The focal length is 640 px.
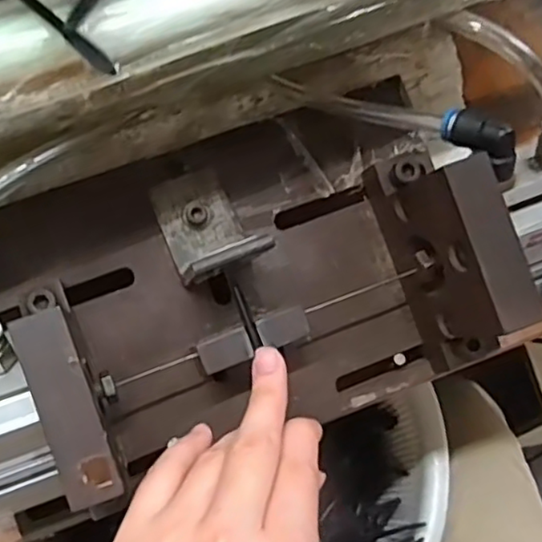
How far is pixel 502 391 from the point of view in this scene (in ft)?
3.05

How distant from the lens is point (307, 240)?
0.32m

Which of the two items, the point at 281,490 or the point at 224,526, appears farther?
the point at 281,490

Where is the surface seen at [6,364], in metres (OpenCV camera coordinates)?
(-0.097, 0.034, 0.223)

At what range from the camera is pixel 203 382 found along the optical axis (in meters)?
0.29

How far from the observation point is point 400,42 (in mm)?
358

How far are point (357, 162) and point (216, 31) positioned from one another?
11.6 cm

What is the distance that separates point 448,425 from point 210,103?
1.087ft

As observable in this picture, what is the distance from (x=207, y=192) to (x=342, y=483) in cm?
29.6

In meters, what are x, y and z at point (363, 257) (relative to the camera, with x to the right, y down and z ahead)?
(0.044, -0.005, 0.323)

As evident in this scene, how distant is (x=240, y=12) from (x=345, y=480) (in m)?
0.38

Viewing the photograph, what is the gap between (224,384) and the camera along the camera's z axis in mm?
296

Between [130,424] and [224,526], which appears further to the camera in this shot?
[130,424]

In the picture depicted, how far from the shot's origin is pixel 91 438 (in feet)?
0.71

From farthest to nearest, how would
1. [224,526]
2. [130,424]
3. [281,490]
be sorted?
[130,424] > [281,490] > [224,526]

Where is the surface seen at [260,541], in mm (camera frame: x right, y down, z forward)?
(-4, 84, 192)

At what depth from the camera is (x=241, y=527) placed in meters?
0.20

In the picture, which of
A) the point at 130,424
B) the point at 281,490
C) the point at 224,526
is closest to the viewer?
the point at 224,526

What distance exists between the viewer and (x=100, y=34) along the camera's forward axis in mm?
215

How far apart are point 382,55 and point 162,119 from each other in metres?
0.12

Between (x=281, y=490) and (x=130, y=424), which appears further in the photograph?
(x=130, y=424)

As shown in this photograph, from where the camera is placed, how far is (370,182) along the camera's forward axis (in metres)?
0.32

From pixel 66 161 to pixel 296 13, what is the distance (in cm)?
13.4
